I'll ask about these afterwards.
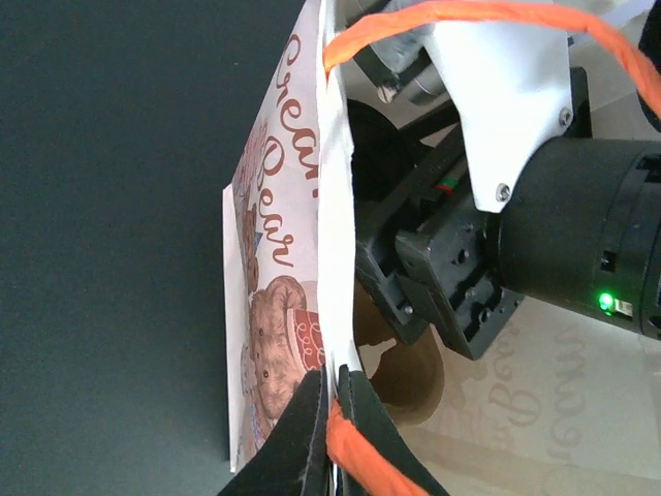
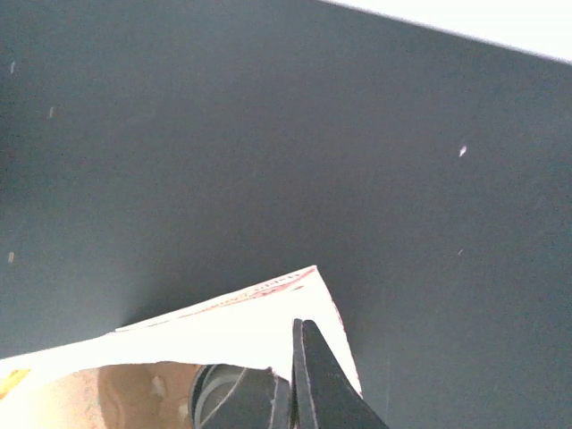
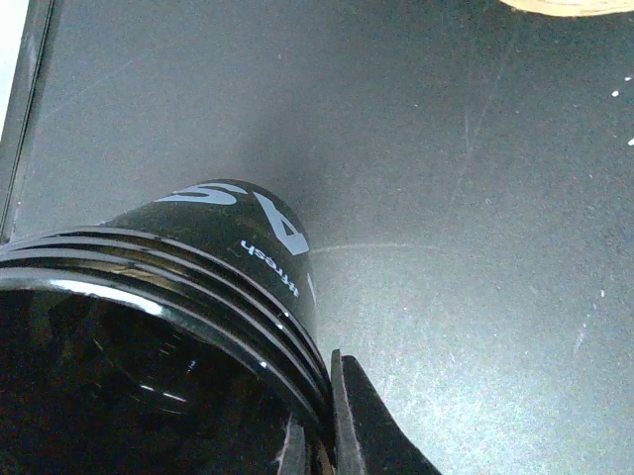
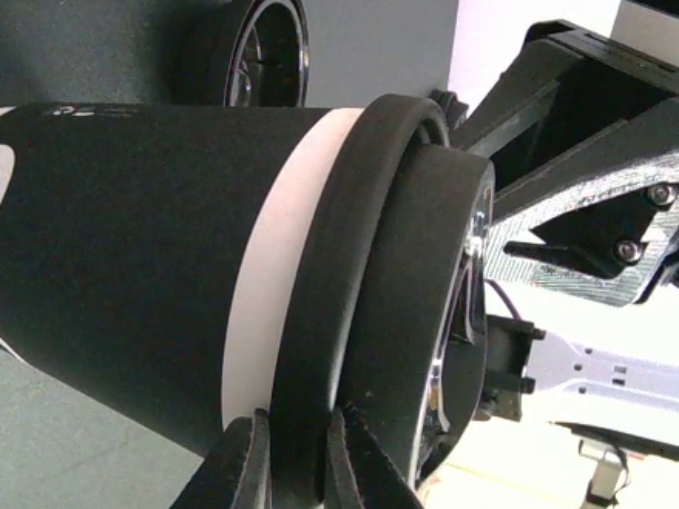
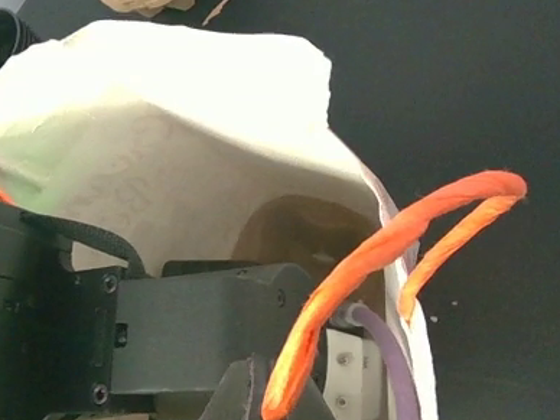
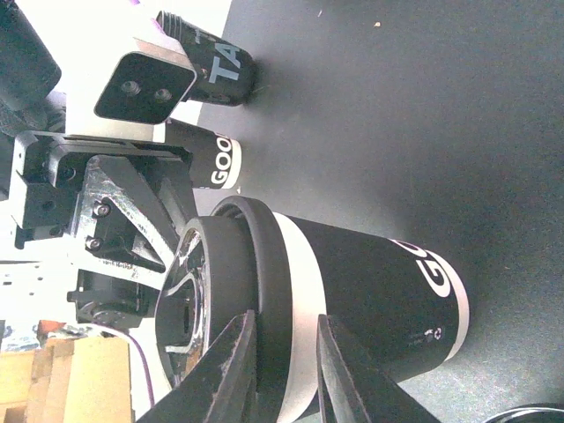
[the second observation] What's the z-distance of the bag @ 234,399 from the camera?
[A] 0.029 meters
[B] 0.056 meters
B
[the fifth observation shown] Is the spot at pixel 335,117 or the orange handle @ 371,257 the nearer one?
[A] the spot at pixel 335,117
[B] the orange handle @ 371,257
B
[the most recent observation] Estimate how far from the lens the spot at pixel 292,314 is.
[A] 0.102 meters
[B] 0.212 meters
A
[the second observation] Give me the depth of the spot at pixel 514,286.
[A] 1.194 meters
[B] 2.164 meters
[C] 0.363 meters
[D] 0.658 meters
C
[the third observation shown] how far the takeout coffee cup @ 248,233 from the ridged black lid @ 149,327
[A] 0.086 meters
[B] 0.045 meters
B
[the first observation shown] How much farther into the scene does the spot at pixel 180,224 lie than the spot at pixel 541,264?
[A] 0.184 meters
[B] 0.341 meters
A
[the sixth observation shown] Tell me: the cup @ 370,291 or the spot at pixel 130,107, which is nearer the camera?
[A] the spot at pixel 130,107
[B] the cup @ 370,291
B
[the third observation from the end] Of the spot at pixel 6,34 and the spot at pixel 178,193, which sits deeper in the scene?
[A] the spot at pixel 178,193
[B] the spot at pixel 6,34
B
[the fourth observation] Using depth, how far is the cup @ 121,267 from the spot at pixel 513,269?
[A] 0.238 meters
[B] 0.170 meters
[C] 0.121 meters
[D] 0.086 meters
C
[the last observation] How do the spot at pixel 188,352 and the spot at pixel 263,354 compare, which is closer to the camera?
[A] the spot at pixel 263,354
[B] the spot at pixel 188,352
A
